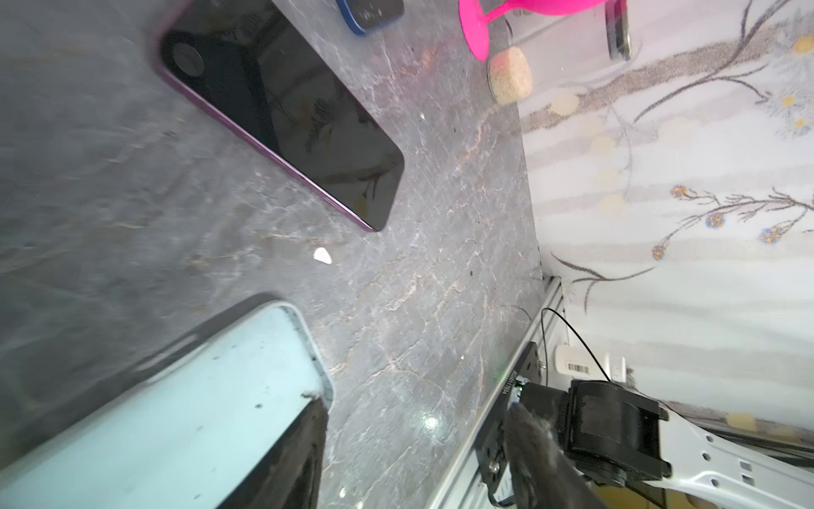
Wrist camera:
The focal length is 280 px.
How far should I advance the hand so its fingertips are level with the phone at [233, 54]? about 10.6 centimeters
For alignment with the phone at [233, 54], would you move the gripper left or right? left
